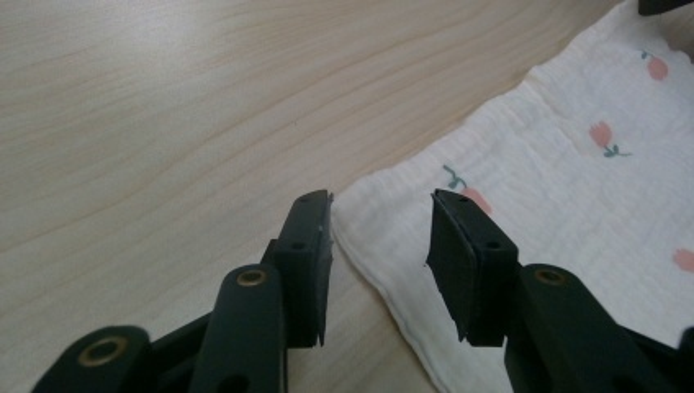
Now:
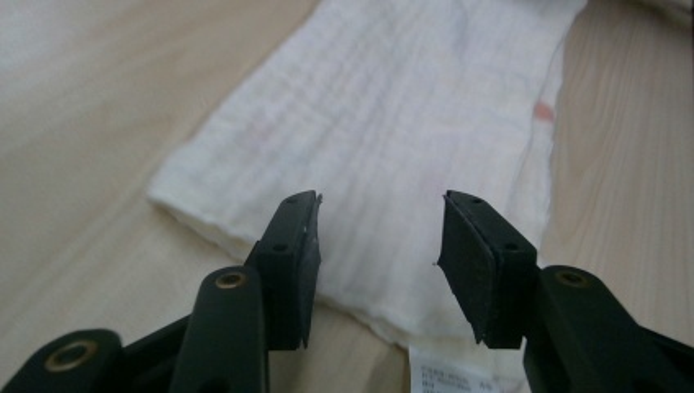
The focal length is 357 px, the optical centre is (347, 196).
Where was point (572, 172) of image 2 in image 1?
out of view
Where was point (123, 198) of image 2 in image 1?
hidden
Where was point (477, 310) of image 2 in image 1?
on the gripper
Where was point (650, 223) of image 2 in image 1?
out of view
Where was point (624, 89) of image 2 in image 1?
out of view
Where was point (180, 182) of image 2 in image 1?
hidden
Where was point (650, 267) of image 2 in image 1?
out of view
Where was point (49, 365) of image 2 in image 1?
on the gripper
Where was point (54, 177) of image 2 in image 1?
hidden
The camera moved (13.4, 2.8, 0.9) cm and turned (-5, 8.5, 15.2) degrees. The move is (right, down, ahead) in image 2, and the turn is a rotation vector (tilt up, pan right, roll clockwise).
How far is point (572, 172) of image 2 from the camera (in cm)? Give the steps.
In image 1: out of view, so can't triangulate
Estimated depth ≈ 19.0 cm
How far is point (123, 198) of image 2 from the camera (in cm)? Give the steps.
In image 1: hidden, so can't triangulate
Estimated depth ≈ 12.9 cm
